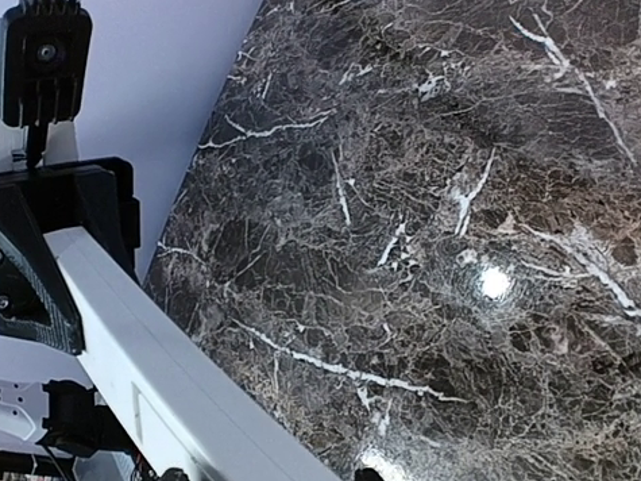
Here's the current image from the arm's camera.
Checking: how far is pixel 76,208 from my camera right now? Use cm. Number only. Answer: 17.5
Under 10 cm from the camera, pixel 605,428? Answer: No
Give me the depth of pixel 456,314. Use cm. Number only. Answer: 30.9
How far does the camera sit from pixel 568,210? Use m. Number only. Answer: 0.271
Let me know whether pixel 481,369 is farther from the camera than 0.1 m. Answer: Yes
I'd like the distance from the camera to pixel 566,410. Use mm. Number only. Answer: 236
